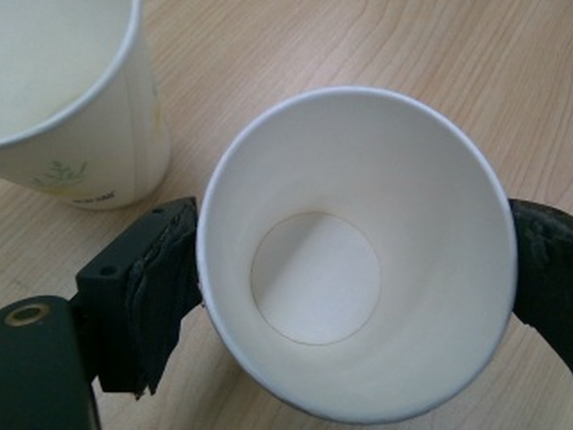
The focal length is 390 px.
the white paper cup @ 316,276 depth from viewpoint:
15.0 cm
sensor-to-point at 29,210 distance:
16.1 cm
nearest pick (the point at 493,95, the point at 504,395):
the point at 504,395
range to the point at 119,90:
9.5 cm
camera-to-point at 324,276 distance:
15.0 cm
the point at 324,276 → the white paper cup @ 316,276 length:
0.3 cm
viewer distance to the point at 461,384:
6.8 cm
depth at the point at 104,165:
11.6 cm
